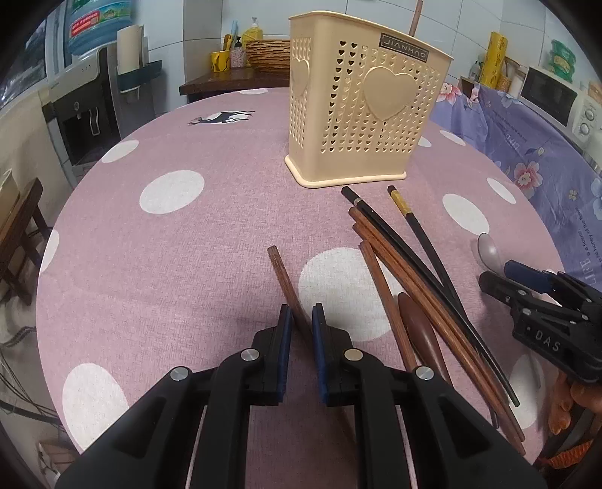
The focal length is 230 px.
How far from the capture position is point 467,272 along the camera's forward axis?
16.3 cm

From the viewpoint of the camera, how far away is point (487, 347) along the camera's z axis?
0.111 metres

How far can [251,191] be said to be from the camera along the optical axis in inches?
7.83

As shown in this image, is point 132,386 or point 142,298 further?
point 142,298

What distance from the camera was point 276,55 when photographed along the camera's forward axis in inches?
21.61

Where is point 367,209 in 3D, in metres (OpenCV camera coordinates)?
(0.055, -0.036, 0.186)

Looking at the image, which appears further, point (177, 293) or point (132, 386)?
point (177, 293)

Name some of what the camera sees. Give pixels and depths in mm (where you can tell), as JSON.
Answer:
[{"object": "water dispenser", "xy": [94, 98]}, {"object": "brown wooden chopstick", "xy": [282, 275], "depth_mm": 147}, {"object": "cream perforated utensil basket", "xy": [361, 113], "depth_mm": 159}, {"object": "brown wooden spoon", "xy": [418, 331], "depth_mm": 118}, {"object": "table", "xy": [169, 245], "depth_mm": 155}]

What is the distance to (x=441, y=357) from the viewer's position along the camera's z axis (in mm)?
107

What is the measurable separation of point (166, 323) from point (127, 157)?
27.3cm

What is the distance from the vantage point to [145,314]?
0.392 ft

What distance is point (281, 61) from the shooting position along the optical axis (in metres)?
0.570

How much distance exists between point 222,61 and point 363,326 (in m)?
1.126

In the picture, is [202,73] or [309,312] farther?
[202,73]

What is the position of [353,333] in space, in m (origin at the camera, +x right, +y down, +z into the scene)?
(0.030, 0.048, 0.128)

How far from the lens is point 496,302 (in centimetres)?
14.5

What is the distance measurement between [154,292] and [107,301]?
44mm

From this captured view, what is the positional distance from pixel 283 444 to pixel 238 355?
0.062 m
